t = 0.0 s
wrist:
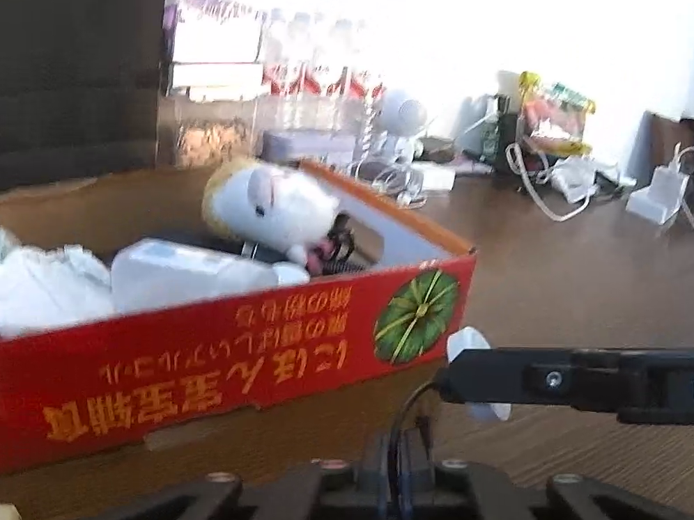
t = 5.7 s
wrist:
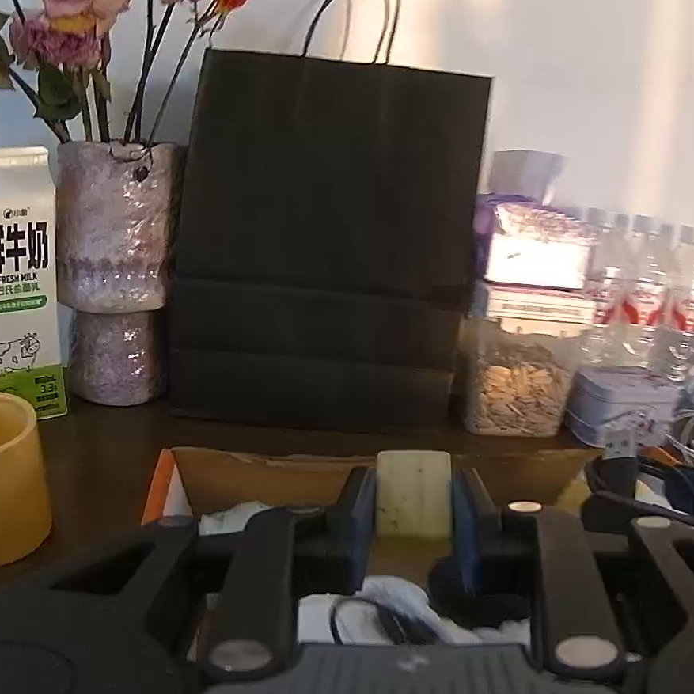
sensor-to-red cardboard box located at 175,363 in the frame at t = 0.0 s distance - 210 millimetres
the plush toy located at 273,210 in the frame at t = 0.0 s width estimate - 49 millimetres
